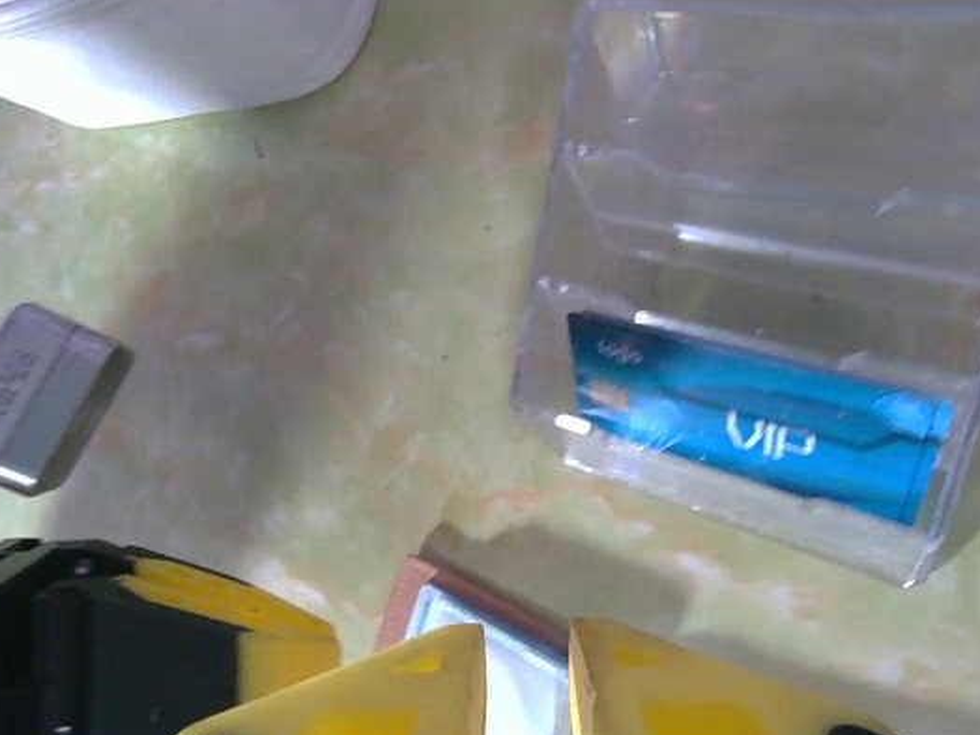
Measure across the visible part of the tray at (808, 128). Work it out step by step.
Actual size ≈ 14.7 cm
Edges: (687, 506), (848, 10)
Size in the image = √((848 - 687)² + (506 - 10)²) = 521 px
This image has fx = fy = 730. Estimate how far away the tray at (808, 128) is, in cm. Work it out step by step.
Depth = focal length · actual size / size in the image = 730 · 14.7 / 521 = 20.6 cm
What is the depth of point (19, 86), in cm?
31.4
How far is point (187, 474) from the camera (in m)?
0.320
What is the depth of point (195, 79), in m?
0.285
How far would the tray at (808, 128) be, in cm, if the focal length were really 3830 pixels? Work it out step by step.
Depth = focal length · actual size / size in the image = 3830 · 14.7 / 521 = 108.1 cm
